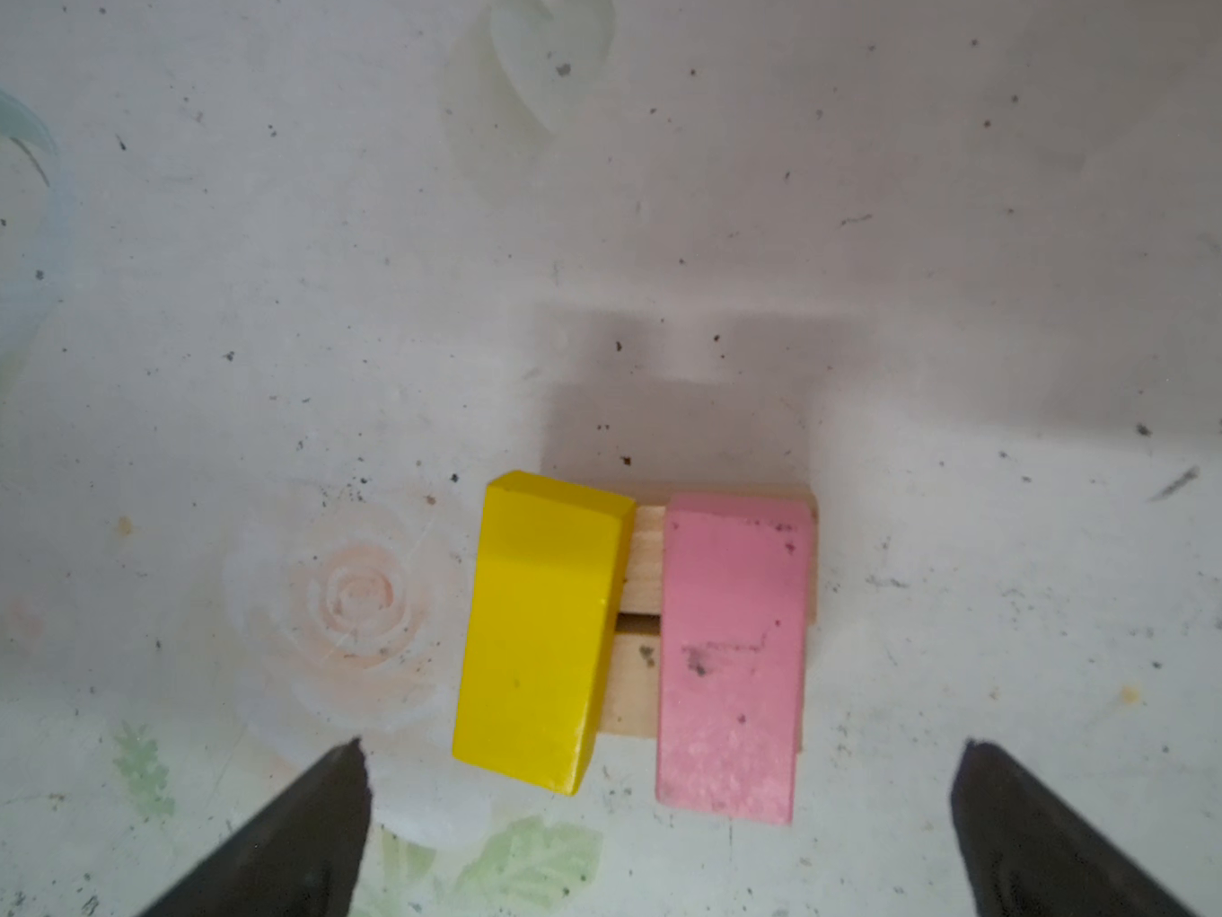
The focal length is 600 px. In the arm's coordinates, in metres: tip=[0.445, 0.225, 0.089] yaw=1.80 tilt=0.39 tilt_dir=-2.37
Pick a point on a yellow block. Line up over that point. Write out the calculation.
Yellow block: pixel (556, 528)
Spot straight below the gripper: (688, 673)
Offset right in the picture: about -0.028 m
Offset up in the picture: about 0.027 m
Picture right, in the arm's axes = (cos(yaw), sin(yaw)) = (cos(1.80), sin(1.80)) = (-0.227, 0.974)
Picture up, in the arm's axes = (-sin(yaw), cos(yaw)) = (-0.974, -0.227)
Move = offset right * picture right + offset up * picture up = -0.028 * (-0.227, 0.974) + 0.027 * (-0.974, -0.227) = (-0.020, -0.033) m
Goal = tip + move = (0.445, 0.225) + (-0.020, -0.033) = (0.425, 0.192) m
Distance to move = sqrt((-0.020)^2 + (-0.033)^2) = 0.039 m
Already lined up (within 0.02 m)? 0.039 >= 0.02, so no
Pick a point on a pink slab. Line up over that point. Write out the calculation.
Pink slab: pixel (735, 562)
Spot straight below the gripper: (688, 673)
Offset right in the picture: about 0.009 m
Offset up in the picture: about 0.022 m
Picture right, in the arm's axes = (cos(yaw), sin(yaw)) = (cos(1.80), sin(1.80)) = (-0.227, 0.974)
Picture up, in the arm's axes = (-sin(yaw), cos(yaw)) = (-0.974, -0.227)
Move = offset right * picture right + offset up * picture up = 0.009 * (-0.227, 0.974) + 0.022 * (-0.974, -0.227) = (-0.023, 0.004) m
Goal = tip + move = (0.445, 0.225) + (-0.023, 0.004) = (0.422, 0.229) m
Distance to move = sqrt((-0.023)^2 + 0.004^2) = 0.023 m
Already lined up (within 0.02 m)? 0.023 >= 0.02, so no
